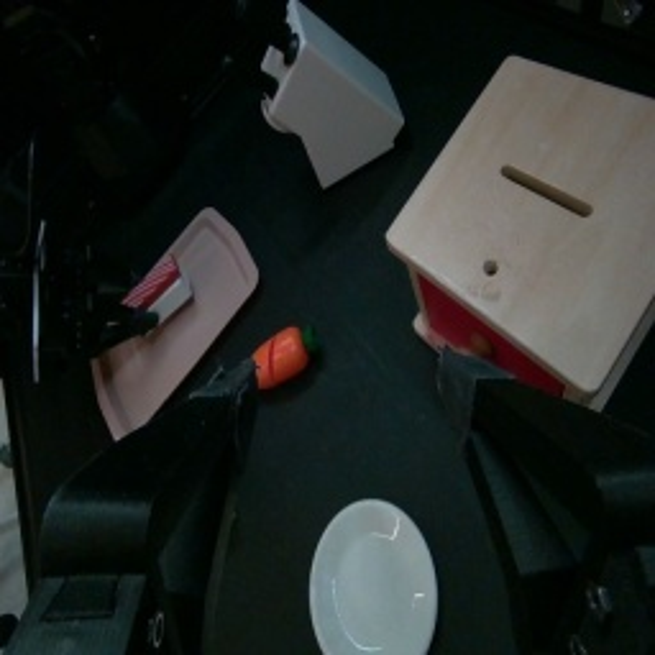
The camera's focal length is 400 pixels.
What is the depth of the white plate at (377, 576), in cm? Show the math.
Physical span ≈ 10.0 cm
Opposite edges: (310, 576), (436, 576)
Span in pixels = 436 - 310 = 126 px
Distance from the camera = focal length * physical span / span in pixels = 400 * 10.0 / 126 = 31.7 cm
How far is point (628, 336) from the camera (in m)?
0.221
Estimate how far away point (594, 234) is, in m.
0.250
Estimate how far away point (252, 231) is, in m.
0.546
